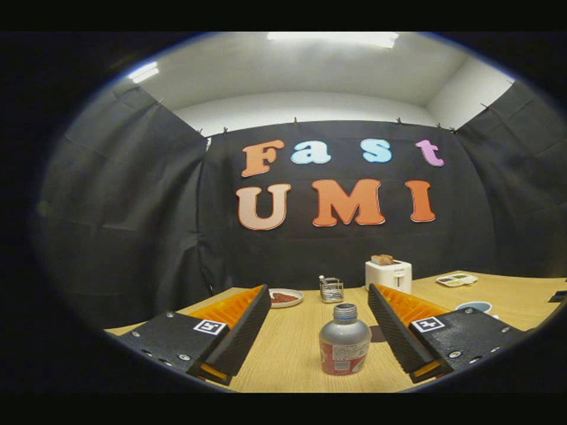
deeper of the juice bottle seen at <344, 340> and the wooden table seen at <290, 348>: The wooden table.
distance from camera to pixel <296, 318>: 478 millimeters.
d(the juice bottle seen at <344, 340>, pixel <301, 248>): 686 millimeters.
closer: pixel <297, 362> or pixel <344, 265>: Pixel <297, 362>.
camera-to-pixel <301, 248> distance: 872 millimeters.
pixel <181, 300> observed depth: 768 millimeters.
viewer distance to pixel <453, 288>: 456 millimeters.
